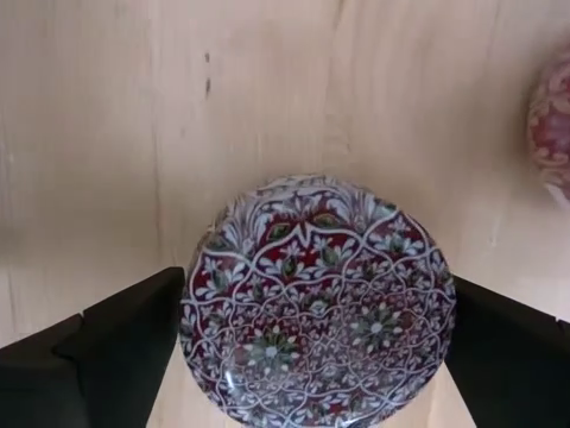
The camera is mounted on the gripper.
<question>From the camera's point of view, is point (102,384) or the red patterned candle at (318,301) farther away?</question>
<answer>The red patterned candle at (318,301).</answer>
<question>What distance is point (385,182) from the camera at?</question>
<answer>Approximately 12.5 centimeters.</answer>
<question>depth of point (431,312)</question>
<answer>Approximately 9.0 centimeters.</answer>
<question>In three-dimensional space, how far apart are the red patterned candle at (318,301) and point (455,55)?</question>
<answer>Approximately 8.8 centimeters.</answer>
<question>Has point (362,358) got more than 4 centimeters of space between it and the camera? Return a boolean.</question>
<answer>True</answer>
